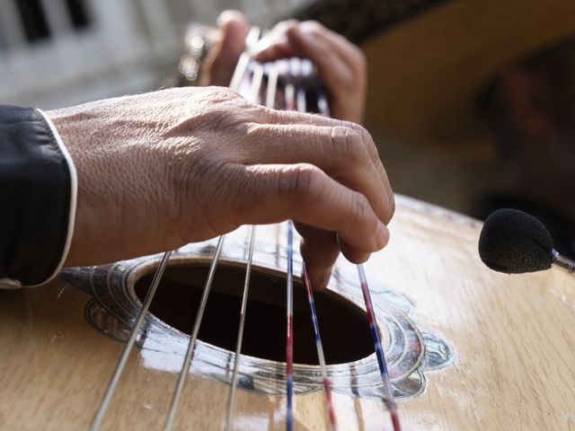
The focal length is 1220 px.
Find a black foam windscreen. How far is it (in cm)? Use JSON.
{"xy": [515, 242], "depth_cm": 49.2}
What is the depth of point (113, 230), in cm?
45.8
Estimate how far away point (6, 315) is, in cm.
46.2
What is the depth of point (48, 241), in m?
0.448
